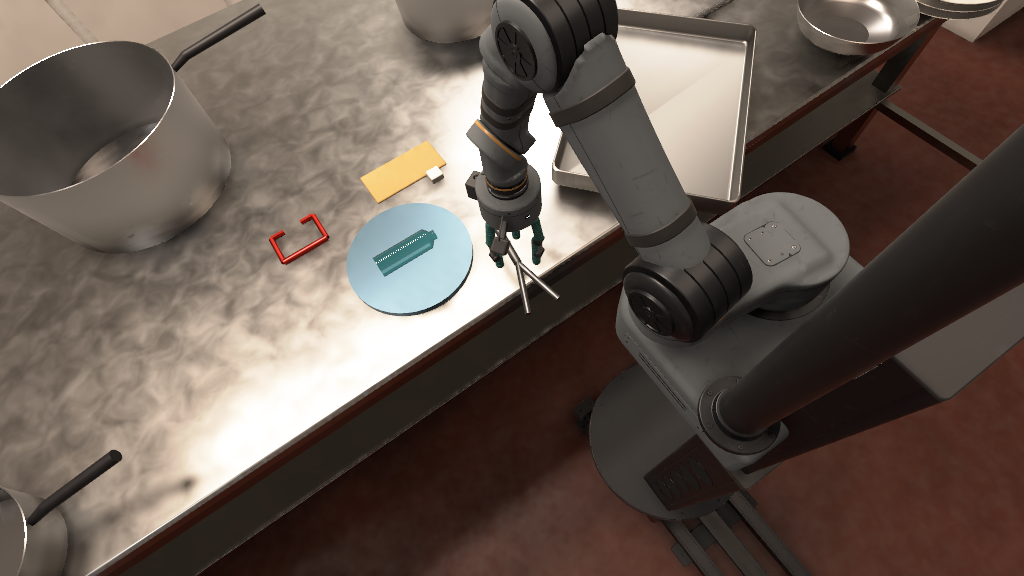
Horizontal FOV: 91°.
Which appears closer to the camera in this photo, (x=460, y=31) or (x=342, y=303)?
(x=342, y=303)

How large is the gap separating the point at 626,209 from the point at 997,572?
1804 mm

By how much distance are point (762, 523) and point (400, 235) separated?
133.9cm

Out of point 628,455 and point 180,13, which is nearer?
point 628,455

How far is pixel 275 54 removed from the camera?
1374mm

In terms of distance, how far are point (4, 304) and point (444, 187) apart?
3.161 ft

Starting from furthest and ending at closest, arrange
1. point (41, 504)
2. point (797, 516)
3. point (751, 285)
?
point (797, 516) → point (41, 504) → point (751, 285)

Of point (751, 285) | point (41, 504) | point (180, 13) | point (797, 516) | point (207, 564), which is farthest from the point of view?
point (180, 13)

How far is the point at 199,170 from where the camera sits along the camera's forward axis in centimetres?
108.4

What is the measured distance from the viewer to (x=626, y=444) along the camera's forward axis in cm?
142.5

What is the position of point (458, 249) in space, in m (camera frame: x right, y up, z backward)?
(-0.109, 0.078, -1.025)

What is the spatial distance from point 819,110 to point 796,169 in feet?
1.127

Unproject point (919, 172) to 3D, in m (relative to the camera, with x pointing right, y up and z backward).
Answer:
(1.656, 0.469, -2.051)

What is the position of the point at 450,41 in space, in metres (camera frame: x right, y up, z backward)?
(-0.162, 0.649, -1.328)

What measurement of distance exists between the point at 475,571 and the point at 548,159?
1231 mm

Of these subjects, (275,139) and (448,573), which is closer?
(275,139)

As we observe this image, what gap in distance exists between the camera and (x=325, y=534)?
5.290 ft

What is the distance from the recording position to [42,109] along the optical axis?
44.33 inches

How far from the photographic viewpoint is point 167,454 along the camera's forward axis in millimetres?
896

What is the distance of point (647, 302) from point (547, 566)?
129.6 centimetres

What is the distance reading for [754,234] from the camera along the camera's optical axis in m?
0.594

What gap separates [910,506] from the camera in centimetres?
151.8

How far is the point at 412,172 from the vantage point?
1.138m
